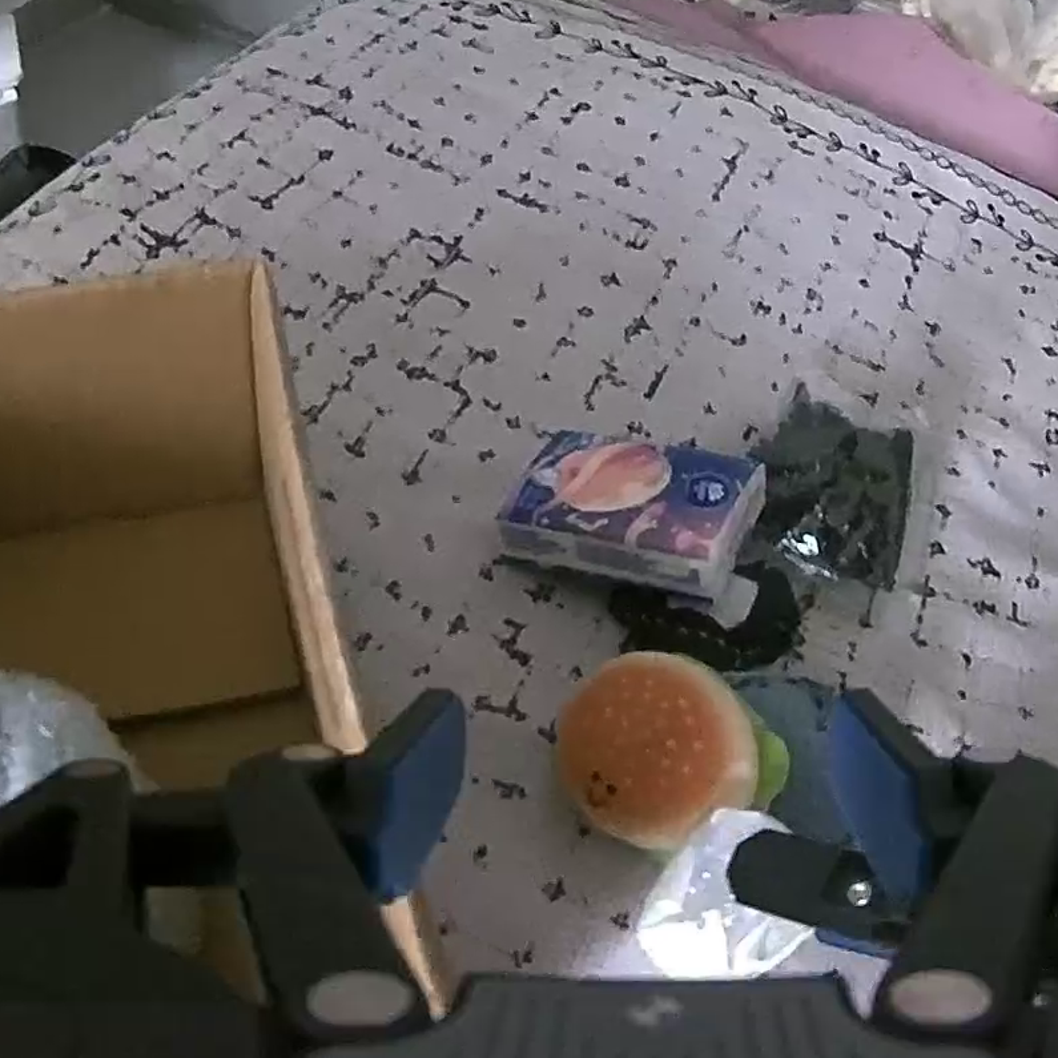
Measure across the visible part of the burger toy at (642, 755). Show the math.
True size ≈ 5.2 cm
Endpoints: (571, 799), (739, 697)
Size in pixels = sqrt((739 - 571)^2 + (799 - 697)^2) = 197 px
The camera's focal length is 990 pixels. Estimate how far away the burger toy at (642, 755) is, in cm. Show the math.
Depth = focal length * true size / size in pixels = 990 * 5.2 / 197 = 26.1 cm
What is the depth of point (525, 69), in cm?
48.6
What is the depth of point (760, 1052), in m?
0.054
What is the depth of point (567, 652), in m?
0.298
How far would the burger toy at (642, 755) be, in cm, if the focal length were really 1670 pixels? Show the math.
Depth = focal length * true size / size in pixels = 1670 * 5.2 / 197 = 44.1 cm
